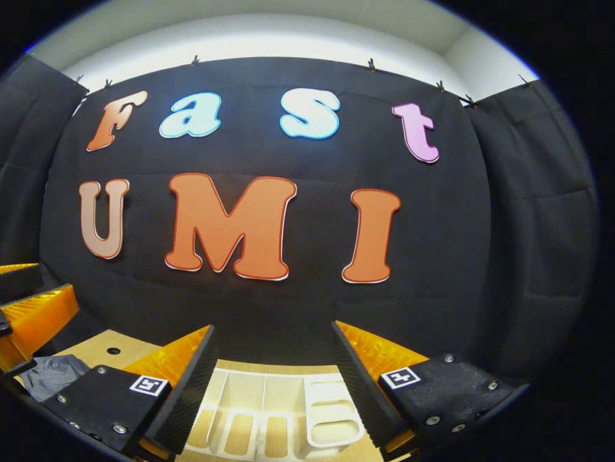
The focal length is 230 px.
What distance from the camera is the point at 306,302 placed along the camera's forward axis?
0.611 meters

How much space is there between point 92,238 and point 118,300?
279 mm

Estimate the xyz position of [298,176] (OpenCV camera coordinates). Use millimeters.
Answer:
(-22, -165, 583)

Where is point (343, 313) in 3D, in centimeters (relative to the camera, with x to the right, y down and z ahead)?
(11.8, 28.0, 62.8)

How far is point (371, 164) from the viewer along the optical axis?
0.615 meters

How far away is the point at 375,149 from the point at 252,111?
15.48 inches

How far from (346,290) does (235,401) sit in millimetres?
452

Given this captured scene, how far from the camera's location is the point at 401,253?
24.99 inches

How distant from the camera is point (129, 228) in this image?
526 millimetres

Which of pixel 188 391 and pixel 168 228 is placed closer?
pixel 188 391

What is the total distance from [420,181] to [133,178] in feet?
3.016

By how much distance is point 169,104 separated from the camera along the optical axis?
21.47 inches

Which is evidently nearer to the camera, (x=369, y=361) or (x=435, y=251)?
(x=369, y=361)

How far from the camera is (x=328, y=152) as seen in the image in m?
0.597

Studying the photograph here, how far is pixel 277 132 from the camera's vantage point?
0.582 m

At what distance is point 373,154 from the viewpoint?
0.617 m

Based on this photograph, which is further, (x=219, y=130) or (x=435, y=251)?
(x=435, y=251)

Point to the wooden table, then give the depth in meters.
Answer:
(124, 343), 0.520 meters
